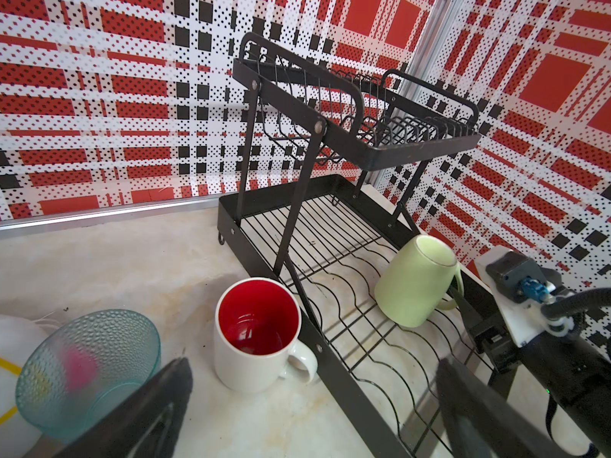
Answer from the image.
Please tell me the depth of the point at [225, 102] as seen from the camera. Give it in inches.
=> 17.8 in.
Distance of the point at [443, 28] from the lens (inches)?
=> 21.7 in.
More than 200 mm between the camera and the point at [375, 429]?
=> Yes.
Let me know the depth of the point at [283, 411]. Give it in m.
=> 0.274 m.
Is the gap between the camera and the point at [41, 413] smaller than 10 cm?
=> No.
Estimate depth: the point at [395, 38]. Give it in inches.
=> 21.4 in.
